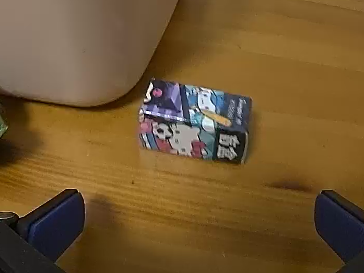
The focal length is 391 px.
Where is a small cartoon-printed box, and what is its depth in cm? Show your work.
Pixel: (194, 122)
Edges: (139, 112), (249, 132)
Size in pixels = √((249 − 139)² + (132 − 112)²) = 112 px
Real size ≈ 5.1 cm
Distance from the camera = focal length × real size ÷ size in pixels = 391 × 5.1 ÷ 112 = 17.8 cm
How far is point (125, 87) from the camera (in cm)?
19.7
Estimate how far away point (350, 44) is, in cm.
26.6
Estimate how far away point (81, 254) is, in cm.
14.8
